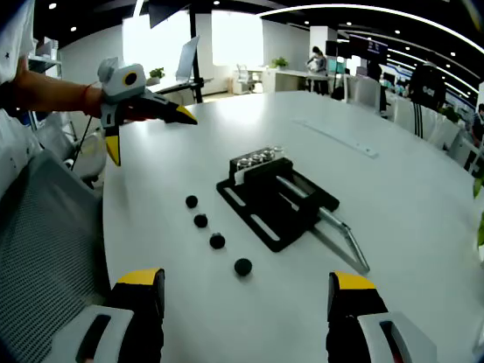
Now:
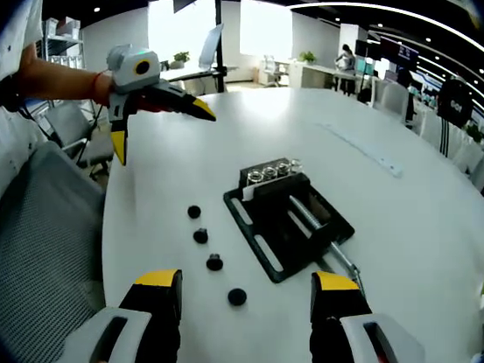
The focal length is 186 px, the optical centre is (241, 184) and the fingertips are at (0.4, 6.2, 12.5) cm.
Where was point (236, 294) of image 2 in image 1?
[242, 263]
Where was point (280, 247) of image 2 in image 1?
[274, 222]
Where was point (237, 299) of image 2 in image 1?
[243, 268]
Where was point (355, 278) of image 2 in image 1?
[348, 234]
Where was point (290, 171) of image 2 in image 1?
[273, 157]
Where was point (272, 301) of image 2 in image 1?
[274, 268]
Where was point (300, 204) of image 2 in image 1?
[287, 181]
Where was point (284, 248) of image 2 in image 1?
[278, 222]
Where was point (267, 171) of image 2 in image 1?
[254, 158]
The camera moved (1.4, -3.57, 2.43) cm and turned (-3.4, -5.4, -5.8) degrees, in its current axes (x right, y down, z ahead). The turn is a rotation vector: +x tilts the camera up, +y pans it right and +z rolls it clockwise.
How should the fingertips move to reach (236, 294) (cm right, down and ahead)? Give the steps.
Same point in image 1: (242, 263)
Lens distortion: too large to triangulate
Depth ≈ 15.9 cm
Right of the camera ≈ -0.5 cm
Down from the camera ≈ 10.7 cm
From the fingertips = (right, down, depth) - fingertips = (-0.5, 10.7, 15.9) - (0.4, 6.2, 12.5) = (-0.9, 4.5, 3.4) cm
Is that point where the fingertips would close? no
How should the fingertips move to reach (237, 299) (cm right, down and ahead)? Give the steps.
Same point in image 1: (243, 268)
Lens distortion: too large to triangulate
Depth ≈ 15.5 cm
Right of the camera ≈ -0.4 cm
Down from the camera ≈ 11.1 cm
From the fingertips = (right, down, depth) - fingertips = (-0.4, 11.1, 15.5) - (0.4, 6.2, 12.5) = (-0.8, 4.9, 3.0) cm
Is that point where the fingertips would close? no
